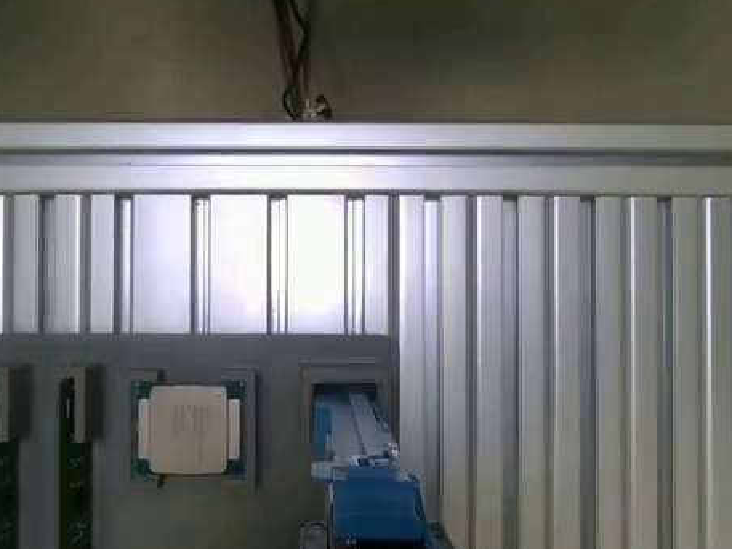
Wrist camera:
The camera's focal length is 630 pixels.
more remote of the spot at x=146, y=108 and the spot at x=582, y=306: the spot at x=146, y=108
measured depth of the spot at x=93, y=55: 1132 millimeters
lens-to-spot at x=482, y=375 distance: 323 millimeters
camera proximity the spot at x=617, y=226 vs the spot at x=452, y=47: the spot at x=617, y=226
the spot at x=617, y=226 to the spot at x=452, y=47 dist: 932 millimeters
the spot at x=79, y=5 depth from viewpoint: 1137 millimeters
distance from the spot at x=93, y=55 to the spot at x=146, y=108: 140 millimeters
